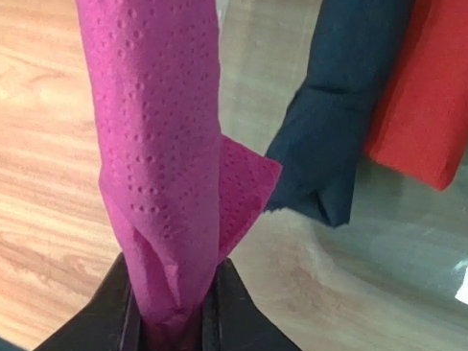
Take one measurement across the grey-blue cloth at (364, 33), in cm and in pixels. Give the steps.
True size ≈ 3.3 cm
Opposite edges: (317, 18), (400, 45)
Size in pixels = √((400 − 317)² + (45 − 18)²) = 87 px
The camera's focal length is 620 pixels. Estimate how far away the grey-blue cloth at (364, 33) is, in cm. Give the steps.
Distance = focal length × true size ÷ size in pixels = 620 × 3.3 ÷ 87 = 23.5 cm
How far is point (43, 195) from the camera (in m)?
0.39
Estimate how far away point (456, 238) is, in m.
0.27
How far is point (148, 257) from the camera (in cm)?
9.8
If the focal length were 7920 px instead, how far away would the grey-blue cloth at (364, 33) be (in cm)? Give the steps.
Distance = focal length × true size ÷ size in pixels = 7920 × 3.3 ÷ 87 = 300.4 cm
